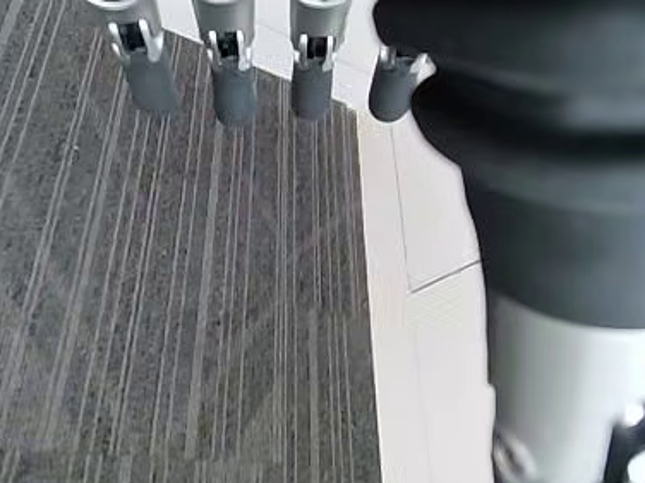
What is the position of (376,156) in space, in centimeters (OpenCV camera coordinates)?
(9.0, -14.6, 90.3)

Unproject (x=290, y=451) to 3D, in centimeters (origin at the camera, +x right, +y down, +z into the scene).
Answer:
(-4.1, 25.6, 64.9)

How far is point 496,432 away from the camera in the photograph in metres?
0.079

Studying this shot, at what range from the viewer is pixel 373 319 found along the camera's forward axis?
2.617 ft

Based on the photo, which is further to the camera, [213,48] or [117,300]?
[117,300]

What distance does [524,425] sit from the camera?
2.82 inches

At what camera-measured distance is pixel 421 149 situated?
79.6 cm

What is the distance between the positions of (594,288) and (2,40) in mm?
821

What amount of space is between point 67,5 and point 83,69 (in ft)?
0.383

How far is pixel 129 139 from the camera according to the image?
71.8 cm

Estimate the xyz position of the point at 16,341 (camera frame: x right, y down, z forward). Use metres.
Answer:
(-0.322, 0.105, 0.547)

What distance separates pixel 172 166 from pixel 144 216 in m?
0.093

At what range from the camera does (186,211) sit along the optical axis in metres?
0.716

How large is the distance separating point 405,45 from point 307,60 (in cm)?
9.1

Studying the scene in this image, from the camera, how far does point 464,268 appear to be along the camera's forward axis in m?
0.663

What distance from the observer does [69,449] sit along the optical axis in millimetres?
530

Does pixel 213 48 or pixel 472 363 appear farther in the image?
pixel 472 363

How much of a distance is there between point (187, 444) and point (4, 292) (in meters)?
0.260

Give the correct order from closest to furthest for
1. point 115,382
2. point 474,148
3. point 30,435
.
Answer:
point 474,148 < point 30,435 < point 115,382

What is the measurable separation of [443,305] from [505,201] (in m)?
0.635

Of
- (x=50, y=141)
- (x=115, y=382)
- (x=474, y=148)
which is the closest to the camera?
(x=474, y=148)

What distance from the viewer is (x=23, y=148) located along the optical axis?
0.636 meters

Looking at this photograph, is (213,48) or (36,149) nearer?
(213,48)
